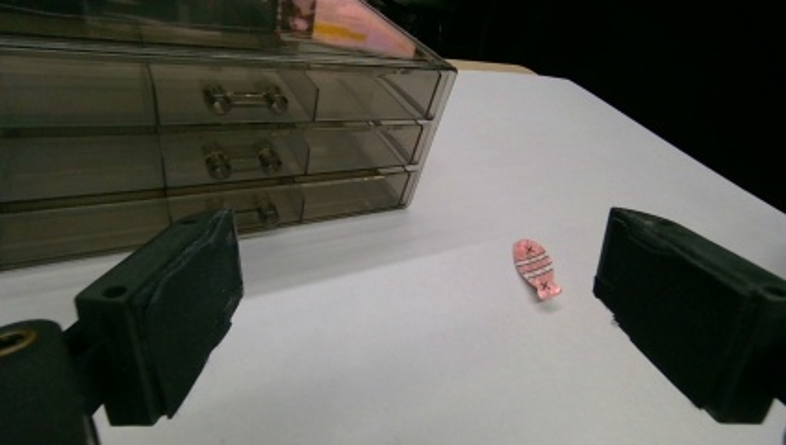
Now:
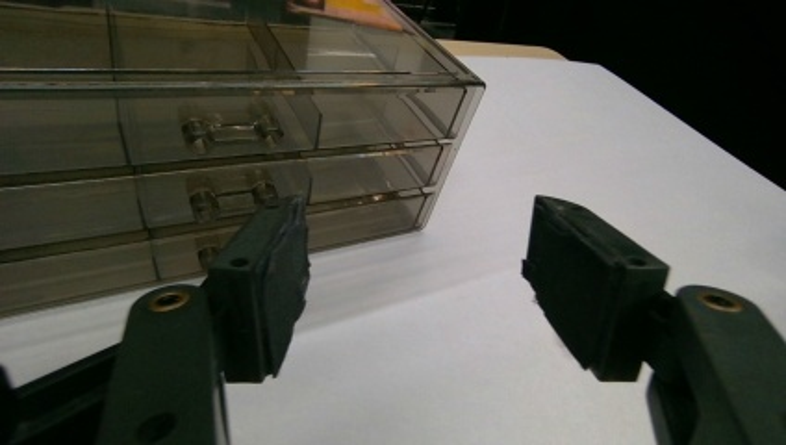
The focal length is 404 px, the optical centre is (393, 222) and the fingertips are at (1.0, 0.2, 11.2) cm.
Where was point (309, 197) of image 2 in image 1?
[307, 167]
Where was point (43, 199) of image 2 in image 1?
[79, 151]
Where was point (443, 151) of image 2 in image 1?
[423, 130]
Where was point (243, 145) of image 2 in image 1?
[255, 108]
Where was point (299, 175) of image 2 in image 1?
[298, 145]
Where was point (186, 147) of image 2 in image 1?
[206, 108]
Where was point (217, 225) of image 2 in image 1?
[227, 187]
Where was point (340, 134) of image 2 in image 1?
[334, 109]
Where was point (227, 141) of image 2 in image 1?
[241, 104]
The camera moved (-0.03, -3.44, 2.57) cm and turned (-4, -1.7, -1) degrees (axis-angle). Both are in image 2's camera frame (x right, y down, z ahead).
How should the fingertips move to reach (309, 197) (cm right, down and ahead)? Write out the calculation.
Same point in image 1: (307, 167)
Lens distortion: small
With the camera's turn undone = (307, 167) rotated by (4, 1.7, 1) degrees = (320, 137)
Shift in y = 137 - 197 = -60 px
Pixels from centre = 137 - 222 = -85 px
Depth = (focal length * move down - pixels from centre * move ahead) / shift = (404 * (-3.44) - (-85) * 2.57) / (-60) = (-1389.76 - (-218.45)) / (-60) = -1171.31 / (-60) = 19.5 cm
Right of the camera = (x - centre x) * depth / focal length = (309 - 393) * 19.5 / 404 = -4.1 cm
Down from the camera = (y - centre y) * depth / focal length = (197 - 222) * 19.5 / 404 = -1.2 cm
From the fingertips = (right, down, depth) - fingertips = (-4.1, -1.2, 19.5) - (1.0, 0.2, 11.2) = (-5.1, -1.4, 8.3) cm
Would closing now pinch that exact spot? no
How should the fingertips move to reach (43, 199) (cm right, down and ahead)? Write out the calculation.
Same point in image 1: (79, 151)
Lens distortion: small
With the camera's turn undone = (79, 151) rotated by (4, 1.7, 1) degrees = (95, 118)
Shift in y = 118 - 199 = -81 px
Pixels from centre = 118 - 222 = -104 px
Depth = (focal length * move down - pixels from centre * move ahead) / shift = (404 * (-3.44) - (-104) * 2.57) / (-81) = (-1389.76 - (-267.28)) / (-81) = -1122.48 / (-81) = 13.9 cm
Right of the camera = (x - centre x) * depth / focal length = (43 - 393) * 13.9 / 404 = -12.0 cm
Down from the camera = (y - centre y) * depth / focal length = (199 - 222) * 13.9 / 404 = -0.8 cm
From the fingertips = (right, down, depth) - fingertips = (-12.0, -0.8, 13.9) - (1.0, 0.2, 11.2) = (-13.0, -1.0, 2.7) cm
Would closing now pinch that exact spot? no
